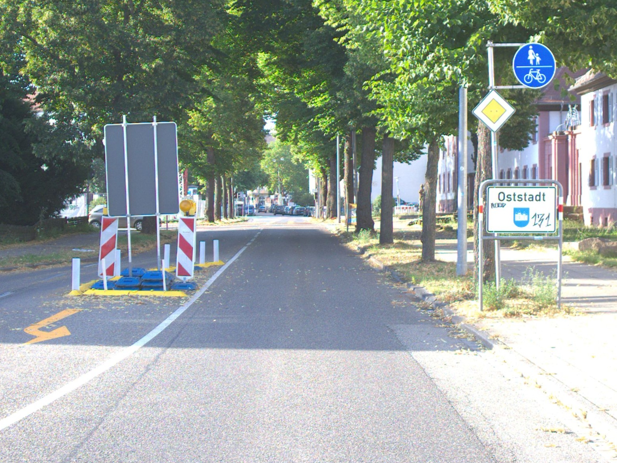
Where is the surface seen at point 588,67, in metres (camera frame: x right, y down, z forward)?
(4.20, -2.43, 20.32)

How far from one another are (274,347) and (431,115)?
1541cm

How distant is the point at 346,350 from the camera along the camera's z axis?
47.1 feet

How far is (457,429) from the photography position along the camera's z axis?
31.3ft

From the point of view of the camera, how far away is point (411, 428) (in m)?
9.51

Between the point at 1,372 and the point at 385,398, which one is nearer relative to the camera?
the point at 385,398

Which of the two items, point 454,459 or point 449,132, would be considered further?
point 449,132

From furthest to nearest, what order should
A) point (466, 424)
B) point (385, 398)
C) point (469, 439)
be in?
point (385, 398) > point (466, 424) > point (469, 439)

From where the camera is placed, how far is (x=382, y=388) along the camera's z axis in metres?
11.5

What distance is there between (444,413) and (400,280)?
52.5 ft

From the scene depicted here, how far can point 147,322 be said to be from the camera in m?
17.4

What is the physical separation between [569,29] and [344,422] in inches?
385

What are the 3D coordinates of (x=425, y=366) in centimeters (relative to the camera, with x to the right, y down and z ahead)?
(113, 130, 1313)

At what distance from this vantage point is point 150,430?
929cm

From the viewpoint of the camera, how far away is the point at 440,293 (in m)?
21.5

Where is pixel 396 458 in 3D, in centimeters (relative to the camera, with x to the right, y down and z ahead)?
(54, 140, 841)

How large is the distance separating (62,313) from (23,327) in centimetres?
202

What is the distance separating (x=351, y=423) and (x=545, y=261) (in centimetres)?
2064

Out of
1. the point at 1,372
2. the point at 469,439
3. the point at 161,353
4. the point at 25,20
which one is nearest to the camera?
the point at 469,439

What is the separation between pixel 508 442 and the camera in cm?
902

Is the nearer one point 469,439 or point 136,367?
point 469,439

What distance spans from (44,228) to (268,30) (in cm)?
1172

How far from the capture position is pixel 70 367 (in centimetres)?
1264
